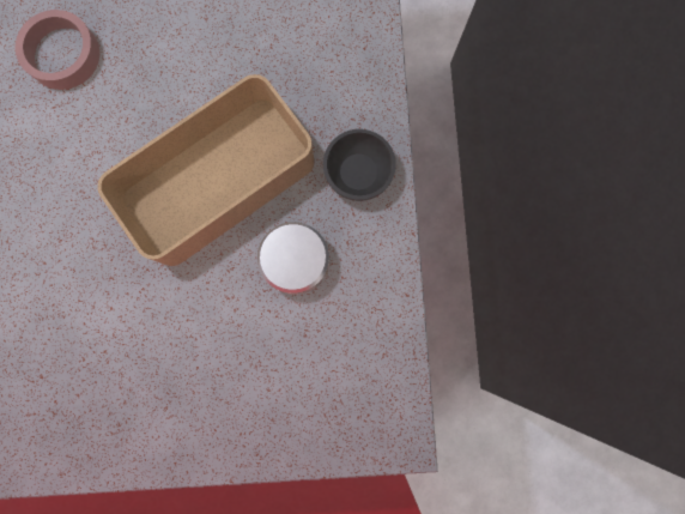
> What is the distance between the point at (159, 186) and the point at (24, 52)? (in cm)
24.4
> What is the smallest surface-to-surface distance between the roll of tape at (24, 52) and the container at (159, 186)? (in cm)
15.3
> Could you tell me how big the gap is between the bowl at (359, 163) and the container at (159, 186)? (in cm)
1.4
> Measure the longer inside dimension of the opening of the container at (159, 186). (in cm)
22.7
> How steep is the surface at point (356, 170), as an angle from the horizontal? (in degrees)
0
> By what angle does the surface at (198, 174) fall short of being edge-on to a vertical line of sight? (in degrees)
90
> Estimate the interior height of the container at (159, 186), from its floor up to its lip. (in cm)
5.7
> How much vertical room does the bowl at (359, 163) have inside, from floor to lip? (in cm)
3.0
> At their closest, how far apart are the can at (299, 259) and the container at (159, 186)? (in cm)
3.9
